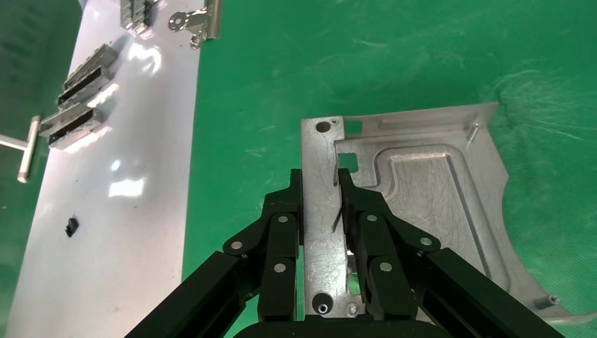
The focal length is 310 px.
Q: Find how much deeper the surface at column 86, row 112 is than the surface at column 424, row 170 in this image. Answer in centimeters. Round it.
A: 35 cm.
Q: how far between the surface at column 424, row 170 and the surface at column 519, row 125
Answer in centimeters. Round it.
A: 6 cm.
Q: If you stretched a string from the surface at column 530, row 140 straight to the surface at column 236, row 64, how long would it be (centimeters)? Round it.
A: 24 cm.
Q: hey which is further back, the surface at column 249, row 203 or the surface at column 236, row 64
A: The surface at column 236, row 64.
